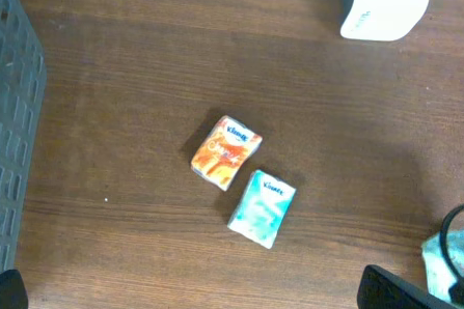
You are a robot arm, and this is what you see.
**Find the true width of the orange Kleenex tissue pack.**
5.2 cm.

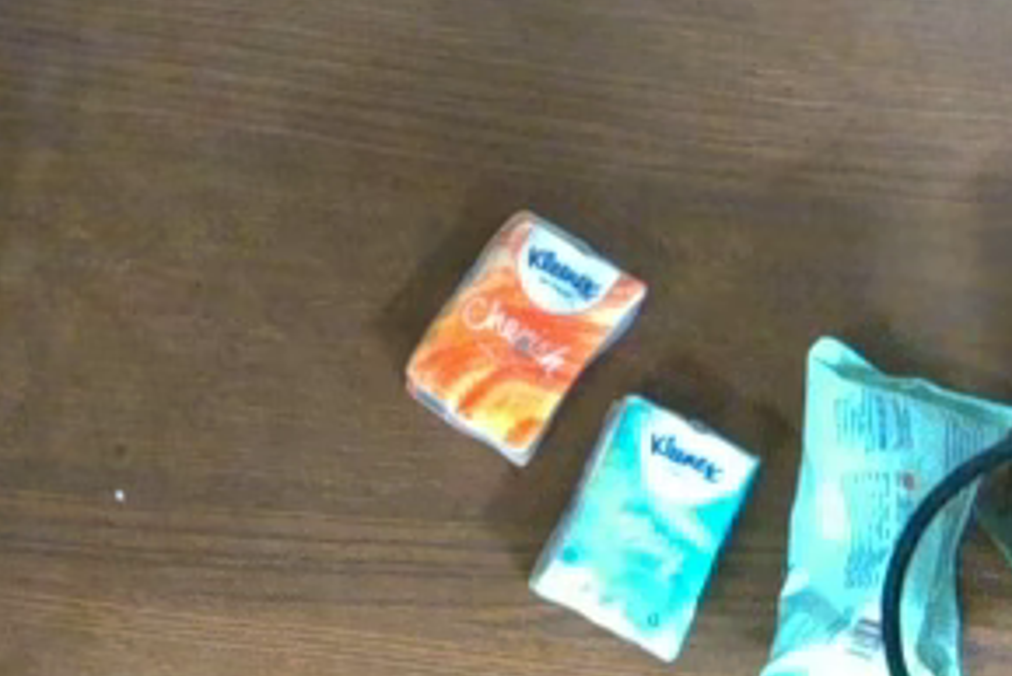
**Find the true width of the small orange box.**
5.0 cm.

